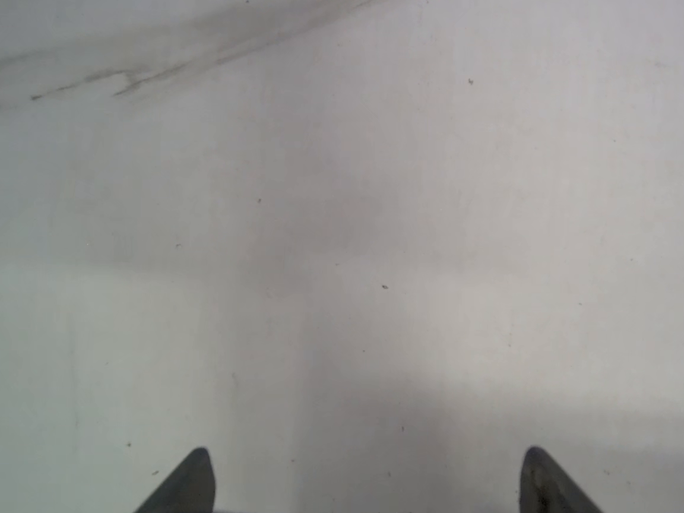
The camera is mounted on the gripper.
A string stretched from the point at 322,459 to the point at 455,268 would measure 0.084m.
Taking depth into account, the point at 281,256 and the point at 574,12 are 0.148m apart.
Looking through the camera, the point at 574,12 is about 0.151m away.
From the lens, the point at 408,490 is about 0.152m away.
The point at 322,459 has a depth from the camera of 0.153m.
